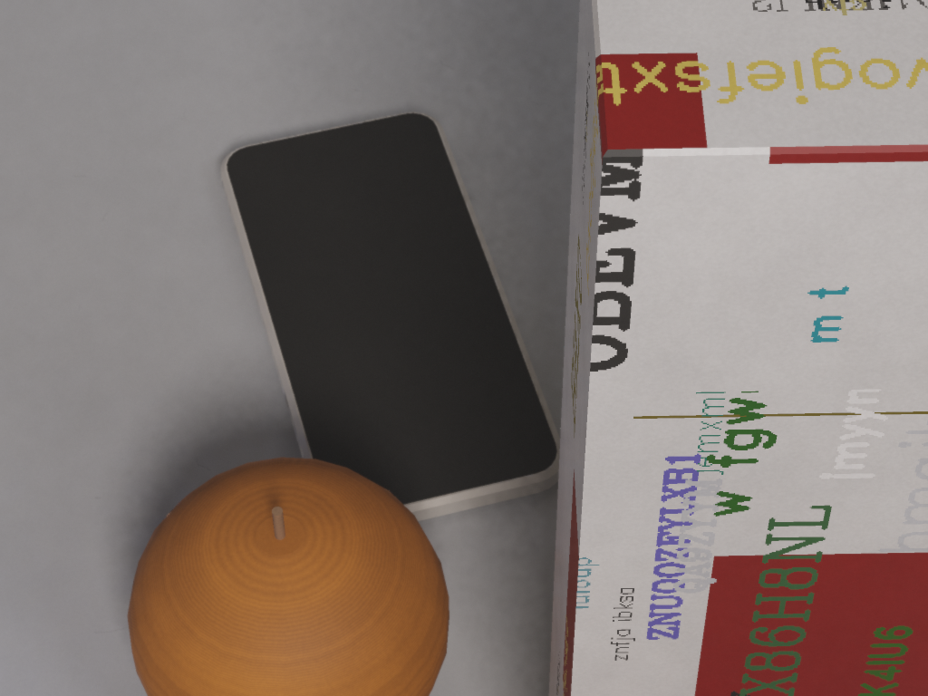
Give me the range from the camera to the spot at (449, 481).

approx. 655 millimetres

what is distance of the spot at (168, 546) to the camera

approx. 577 millimetres

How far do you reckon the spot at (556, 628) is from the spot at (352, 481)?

approx. 65 millimetres

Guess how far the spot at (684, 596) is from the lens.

approx. 465 millimetres

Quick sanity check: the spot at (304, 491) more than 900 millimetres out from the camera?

nope

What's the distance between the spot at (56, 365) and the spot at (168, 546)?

approx. 129 millimetres

